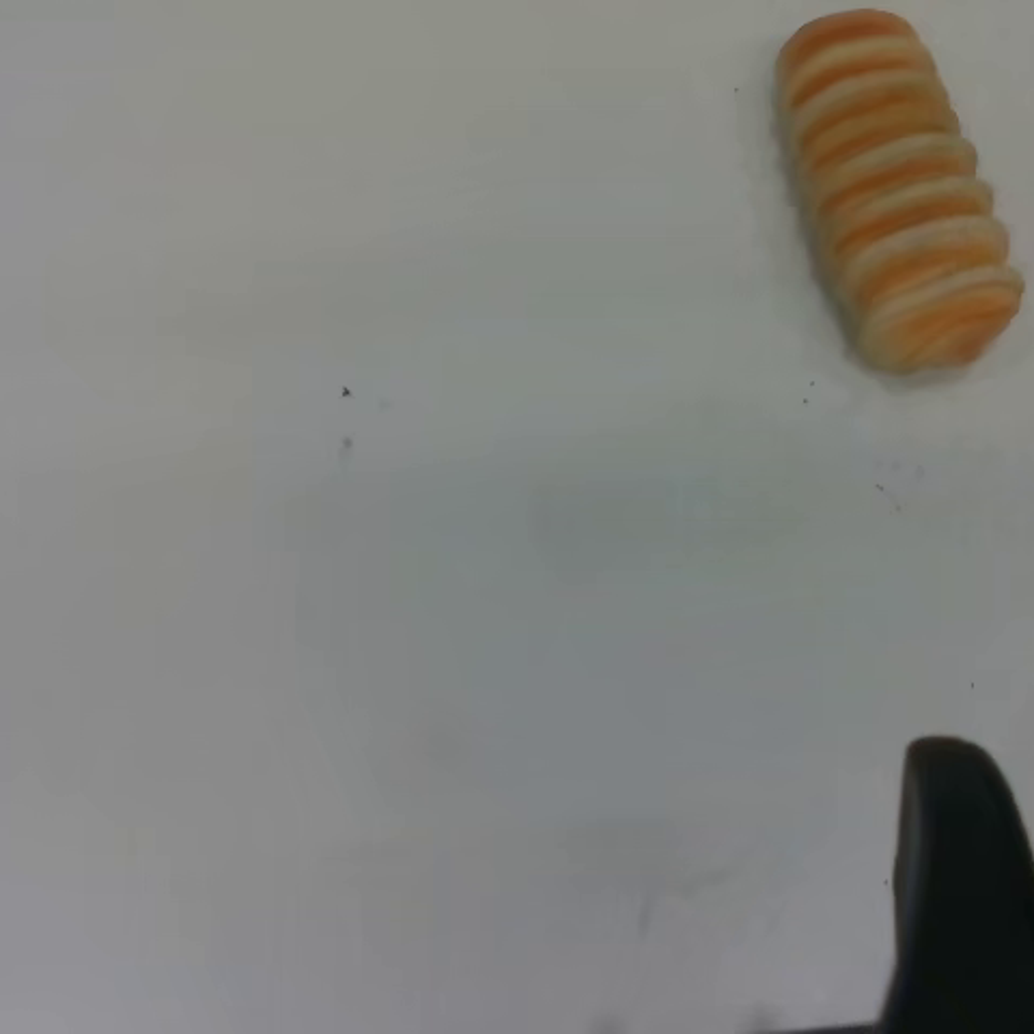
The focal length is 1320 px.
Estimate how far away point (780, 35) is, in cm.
53.9
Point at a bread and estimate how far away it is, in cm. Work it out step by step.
Location: (907, 235)
Edges: (808, 220), (977, 161)
Span in the image = sqrt((977 - 808)^2 + (220 - 161)^2) = 179 px
Actual span: about 6.3 cm
Distance from the camera = focal length * actual span / span in the image = 1320 * 6.3 / 179 = 46.5 cm
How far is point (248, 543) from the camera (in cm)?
45.9
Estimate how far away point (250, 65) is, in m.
0.530
